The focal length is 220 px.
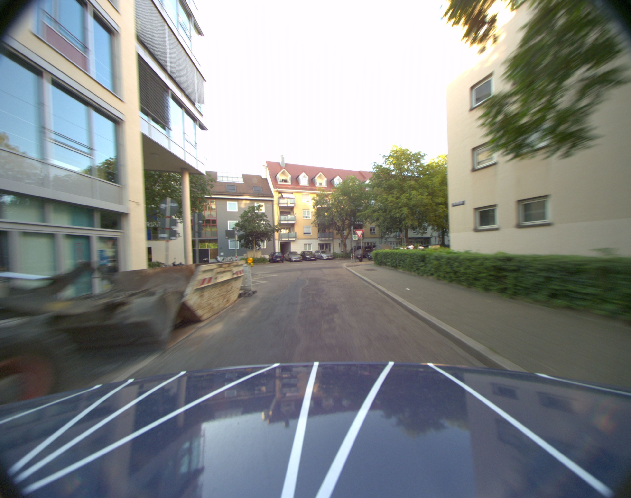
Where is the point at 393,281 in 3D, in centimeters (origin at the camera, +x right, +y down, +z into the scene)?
(349, 138, 1007)

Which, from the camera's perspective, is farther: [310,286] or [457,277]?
[310,286]

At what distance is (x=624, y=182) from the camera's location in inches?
248

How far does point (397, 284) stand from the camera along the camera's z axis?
30.8 ft

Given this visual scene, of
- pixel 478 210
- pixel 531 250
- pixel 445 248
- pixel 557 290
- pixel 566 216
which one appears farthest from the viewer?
pixel 445 248

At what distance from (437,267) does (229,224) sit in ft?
102

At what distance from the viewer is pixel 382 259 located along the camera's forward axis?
16335mm

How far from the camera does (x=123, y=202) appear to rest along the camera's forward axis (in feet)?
26.3

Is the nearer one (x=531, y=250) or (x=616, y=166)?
(x=616, y=166)

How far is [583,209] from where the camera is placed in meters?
7.05

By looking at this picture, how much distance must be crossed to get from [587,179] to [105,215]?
15.6 m

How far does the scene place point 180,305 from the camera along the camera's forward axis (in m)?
3.99

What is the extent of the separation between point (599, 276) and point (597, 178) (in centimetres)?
555

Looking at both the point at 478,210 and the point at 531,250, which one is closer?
the point at 531,250

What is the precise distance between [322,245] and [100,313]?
39.9 metres

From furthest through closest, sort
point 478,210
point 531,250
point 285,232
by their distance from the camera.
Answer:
point 285,232
point 478,210
point 531,250

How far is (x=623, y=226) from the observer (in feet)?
20.8

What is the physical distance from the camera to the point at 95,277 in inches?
278

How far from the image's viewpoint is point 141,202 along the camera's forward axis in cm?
873

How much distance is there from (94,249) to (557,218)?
15426 millimetres

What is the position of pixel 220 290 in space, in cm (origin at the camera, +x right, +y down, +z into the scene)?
(-257, 106, 593)

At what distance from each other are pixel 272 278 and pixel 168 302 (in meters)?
9.66

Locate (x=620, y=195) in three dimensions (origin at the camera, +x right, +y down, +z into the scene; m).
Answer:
(8.73, -1.60, 6.37)
